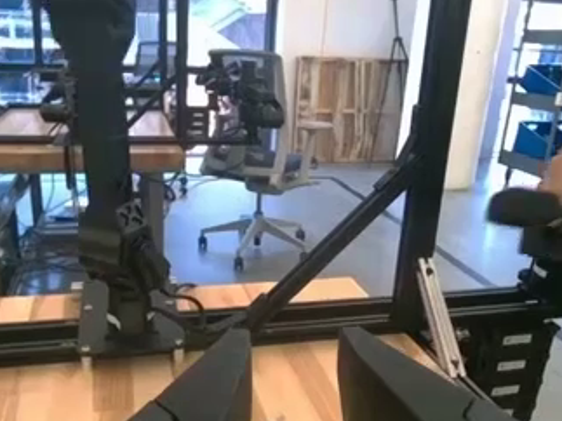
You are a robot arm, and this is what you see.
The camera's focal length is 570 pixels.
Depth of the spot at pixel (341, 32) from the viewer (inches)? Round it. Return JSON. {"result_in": 194}
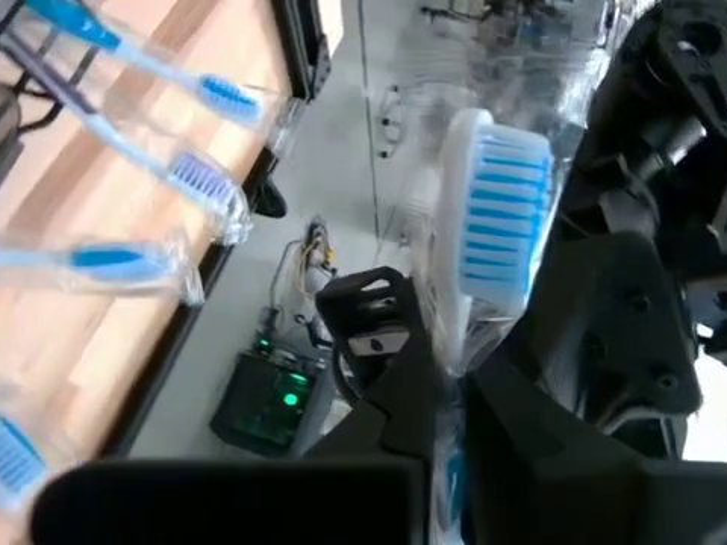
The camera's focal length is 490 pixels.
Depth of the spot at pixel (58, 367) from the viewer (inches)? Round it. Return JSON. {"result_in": 16}
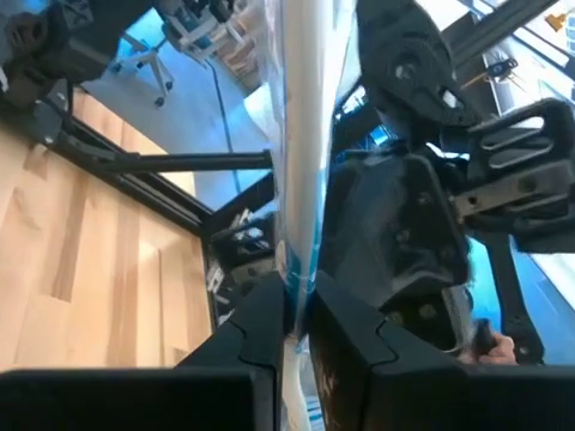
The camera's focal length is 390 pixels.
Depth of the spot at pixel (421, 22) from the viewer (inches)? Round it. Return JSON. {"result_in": 10}
